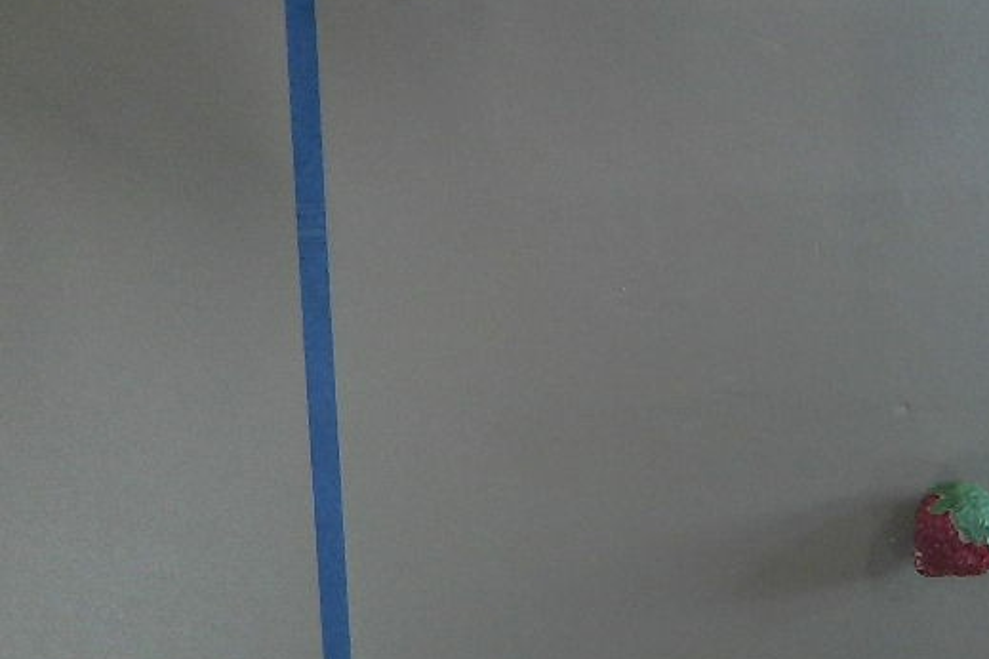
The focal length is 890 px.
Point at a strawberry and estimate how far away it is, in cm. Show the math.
Location: (963, 526)
Endpoints: (965, 482), (965, 574)
Size in pixels = 574 - 482 = 92 px
Physical size ~ 3.1 cm
Depth = focal length * physical size / size in pixels = 890 * 3.1 / 92 = 30.0 cm
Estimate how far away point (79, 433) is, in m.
0.301
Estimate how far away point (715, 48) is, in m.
0.296
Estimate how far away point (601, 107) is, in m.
0.297
